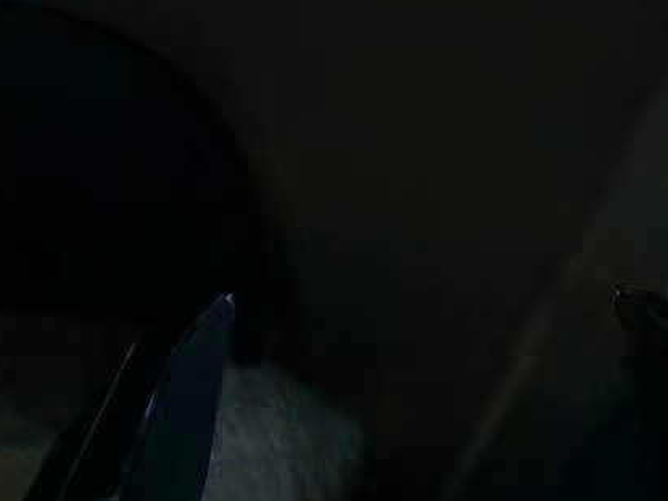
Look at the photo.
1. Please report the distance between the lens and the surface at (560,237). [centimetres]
I'd estimate 32.3 cm.
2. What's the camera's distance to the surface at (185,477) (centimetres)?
The camera is 9.1 cm from the surface at (185,477).
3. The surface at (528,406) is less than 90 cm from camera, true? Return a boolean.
true
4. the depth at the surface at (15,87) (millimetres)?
381 mm or so.
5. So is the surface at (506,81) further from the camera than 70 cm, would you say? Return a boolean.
false
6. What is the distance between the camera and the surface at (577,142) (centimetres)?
The surface at (577,142) sits about 30.0 cm away.
